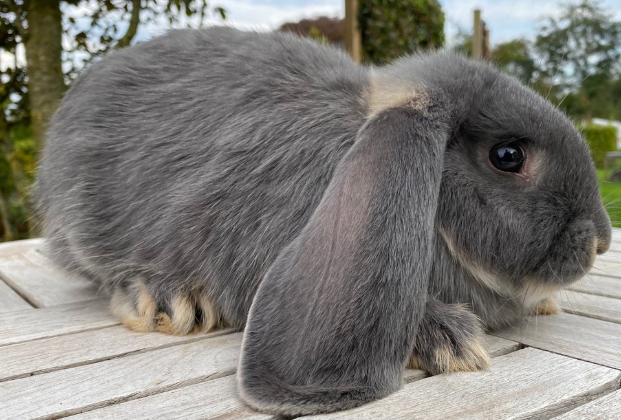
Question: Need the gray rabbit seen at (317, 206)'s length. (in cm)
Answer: close to 33.0 centimetres

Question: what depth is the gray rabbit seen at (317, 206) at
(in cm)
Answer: Approximately 49.9 centimetres.

